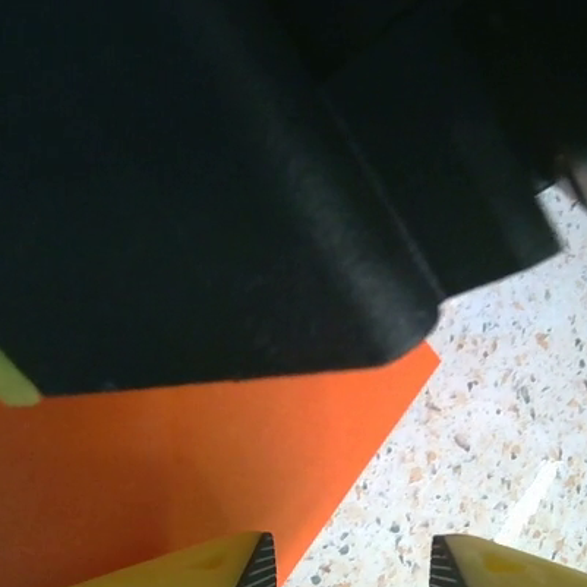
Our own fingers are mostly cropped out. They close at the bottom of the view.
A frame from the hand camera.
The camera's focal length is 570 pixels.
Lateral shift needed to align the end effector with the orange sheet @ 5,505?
2.1 in to the left
